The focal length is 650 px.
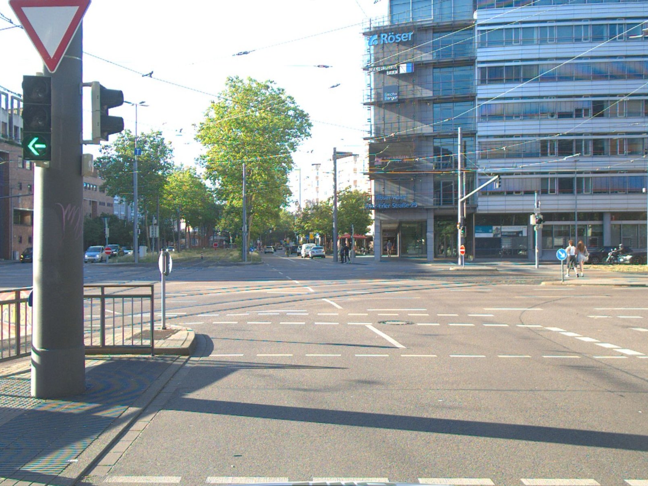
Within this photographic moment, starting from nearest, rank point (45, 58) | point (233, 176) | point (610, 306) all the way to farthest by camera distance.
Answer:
point (45, 58), point (610, 306), point (233, 176)

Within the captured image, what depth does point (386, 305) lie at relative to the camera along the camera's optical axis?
17.3 meters

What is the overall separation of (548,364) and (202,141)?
7021 centimetres

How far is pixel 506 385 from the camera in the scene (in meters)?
7.61

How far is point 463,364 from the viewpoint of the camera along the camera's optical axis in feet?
29.1

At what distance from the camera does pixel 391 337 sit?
1129cm

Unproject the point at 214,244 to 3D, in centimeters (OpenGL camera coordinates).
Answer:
(-1316, -22, -7846)

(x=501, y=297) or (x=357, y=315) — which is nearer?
(x=357, y=315)

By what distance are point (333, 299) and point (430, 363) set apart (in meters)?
10.7

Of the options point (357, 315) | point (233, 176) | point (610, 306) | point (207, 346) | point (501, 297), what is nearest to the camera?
point (207, 346)

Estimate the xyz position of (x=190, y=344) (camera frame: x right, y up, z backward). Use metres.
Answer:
(-1.99, -1.43, -9.72)

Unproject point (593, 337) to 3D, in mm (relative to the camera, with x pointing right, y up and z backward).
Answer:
(4817, -1603, -11798)

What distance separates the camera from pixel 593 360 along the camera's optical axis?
9343 mm

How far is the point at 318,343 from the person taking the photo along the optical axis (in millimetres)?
10663

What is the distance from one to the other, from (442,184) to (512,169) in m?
6.46

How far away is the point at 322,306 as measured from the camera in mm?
16956

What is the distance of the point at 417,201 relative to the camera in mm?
62962

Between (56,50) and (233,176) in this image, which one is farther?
(233,176)

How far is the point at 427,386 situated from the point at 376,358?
182 cm

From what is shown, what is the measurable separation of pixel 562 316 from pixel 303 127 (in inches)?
2413

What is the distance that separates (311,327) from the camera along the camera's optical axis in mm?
12745

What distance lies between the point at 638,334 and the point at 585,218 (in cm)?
5171

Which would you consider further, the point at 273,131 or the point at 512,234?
the point at 273,131
